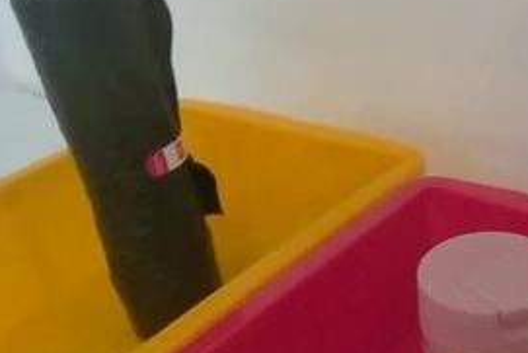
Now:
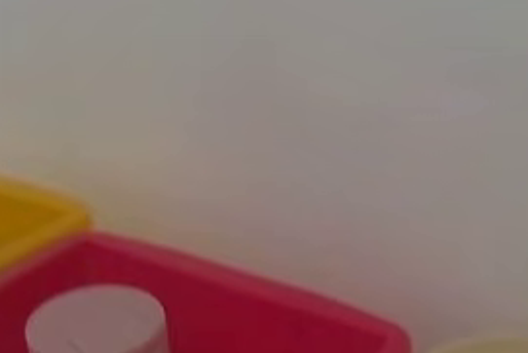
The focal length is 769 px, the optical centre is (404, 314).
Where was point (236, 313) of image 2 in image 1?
out of view
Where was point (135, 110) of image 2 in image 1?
[460, 45]
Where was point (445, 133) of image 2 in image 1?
out of view
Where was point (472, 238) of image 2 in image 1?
out of view
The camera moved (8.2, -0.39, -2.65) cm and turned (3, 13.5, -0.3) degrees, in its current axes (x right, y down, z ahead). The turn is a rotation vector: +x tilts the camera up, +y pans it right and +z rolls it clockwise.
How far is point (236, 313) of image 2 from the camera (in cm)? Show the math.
In image 1: out of view, so can't triangulate
Depth by eye ≈ 33.8 cm
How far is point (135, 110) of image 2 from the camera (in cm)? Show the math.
In image 1: (460, 45)
Lens distortion: small
Without the rotation = (460, 45) rotated by (-3, -13.5, 0.3) degrees = (279, 87)
Parallax in x = 279 − 135 = 144 px
Pixels from centre = 279 − 404 = -125 px
Depth = (focal length × move right − pixels from centre × move ahead) ÷ parallax = (769 × 8.2 − (-125) × (-2.65)) ÷ 144 = (6305.8 − 331.25) ÷ 144 = 5974.55 ÷ 144 = 41.5 cm
